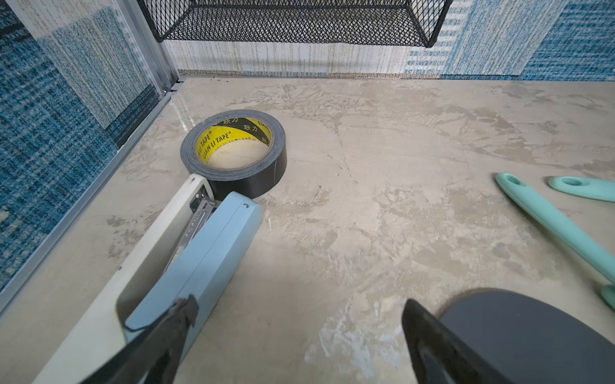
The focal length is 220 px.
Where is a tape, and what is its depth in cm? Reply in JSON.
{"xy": [242, 124], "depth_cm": 25.4}
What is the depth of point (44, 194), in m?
0.245
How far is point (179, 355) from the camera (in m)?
0.081
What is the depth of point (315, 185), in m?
0.223
